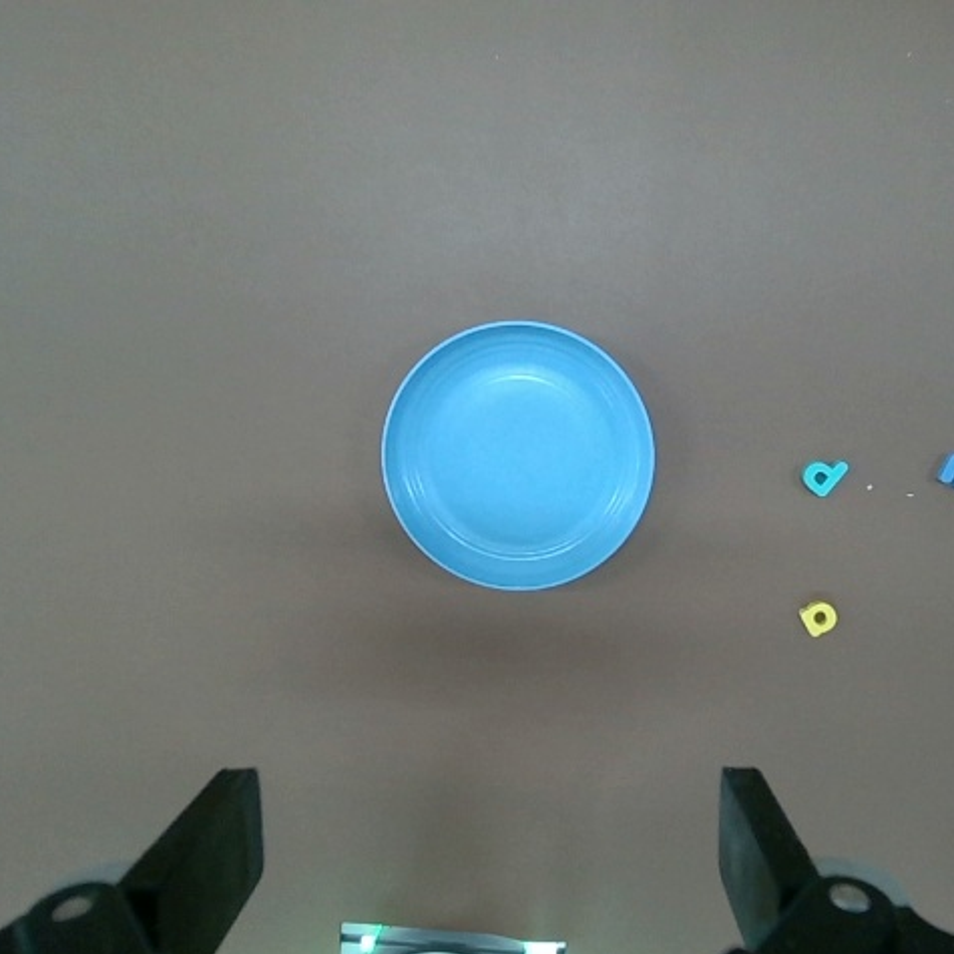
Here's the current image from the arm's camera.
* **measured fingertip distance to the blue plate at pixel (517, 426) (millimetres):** 428
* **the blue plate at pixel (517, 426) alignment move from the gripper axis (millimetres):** left by 9, up by 73
